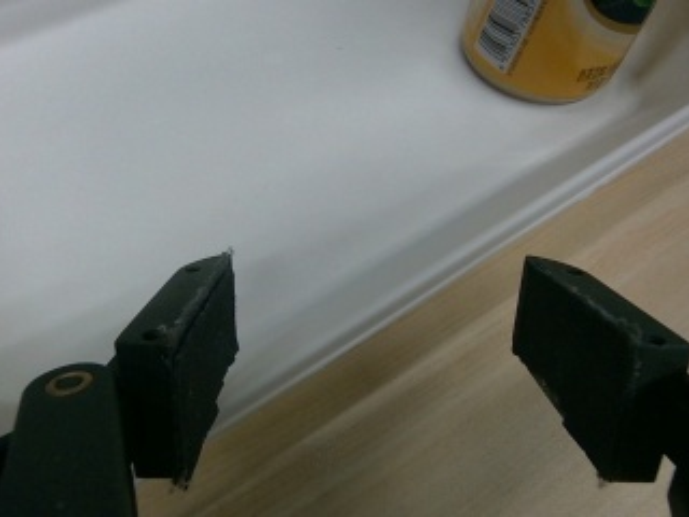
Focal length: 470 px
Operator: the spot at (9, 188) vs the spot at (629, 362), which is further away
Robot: The spot at (9, 188).
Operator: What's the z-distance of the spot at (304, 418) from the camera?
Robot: 0.127 metres.
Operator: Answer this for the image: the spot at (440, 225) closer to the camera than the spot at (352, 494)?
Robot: No.
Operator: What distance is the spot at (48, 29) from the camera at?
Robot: 0.191 metres.
